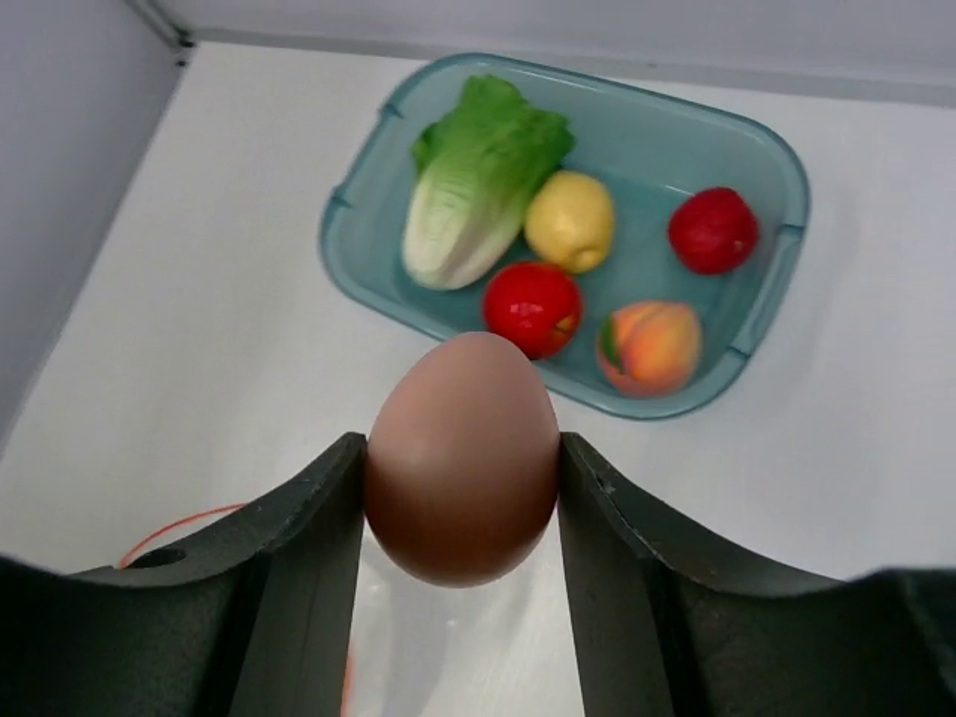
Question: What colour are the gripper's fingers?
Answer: Black

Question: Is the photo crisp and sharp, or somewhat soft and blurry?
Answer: Somewhat soft and blurry

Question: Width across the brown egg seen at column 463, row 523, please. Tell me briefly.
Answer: 4.3 cm wide.

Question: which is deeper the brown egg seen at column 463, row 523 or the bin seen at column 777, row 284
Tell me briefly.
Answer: That's the bin.

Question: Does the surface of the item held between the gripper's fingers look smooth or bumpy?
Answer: Smooth

